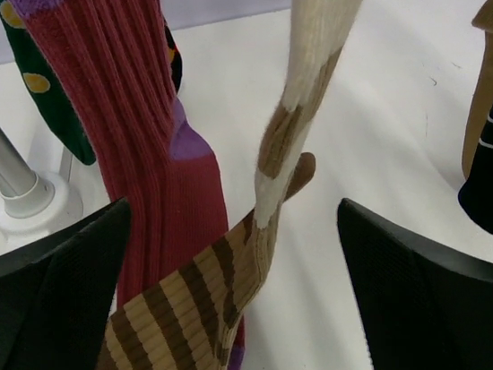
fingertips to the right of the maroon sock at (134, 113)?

yes

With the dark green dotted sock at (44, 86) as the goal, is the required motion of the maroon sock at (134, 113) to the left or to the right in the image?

left

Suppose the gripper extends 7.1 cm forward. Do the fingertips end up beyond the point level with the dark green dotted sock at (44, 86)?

no

